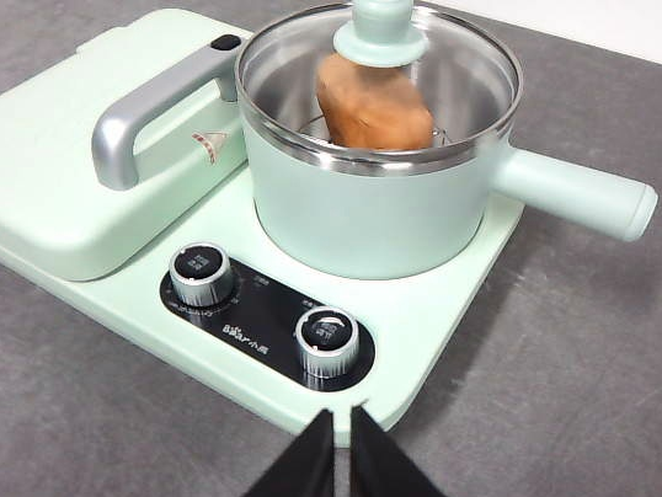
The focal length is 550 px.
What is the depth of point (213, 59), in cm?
35.1
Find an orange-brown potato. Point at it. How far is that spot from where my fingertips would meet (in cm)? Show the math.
Where the fingertips would meet: at (344, 426), depth ≈ 12.3 cm
Orange-brown potato: at (374, 110), depth ≈ 30.9 cm
Forward = object depth - fingertip depth = 30.9 - 12.3 = 18.6 cm
Right of the fingertips ≈ 1.8 cm
Down from the fingertips ≈ -13.2 cm
Distance = √(forward² + right² + down²) = √(18.6² + 1.8² + (-13.2)²) = 22.9 cm
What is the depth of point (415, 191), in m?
0.281
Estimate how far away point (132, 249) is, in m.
0.332
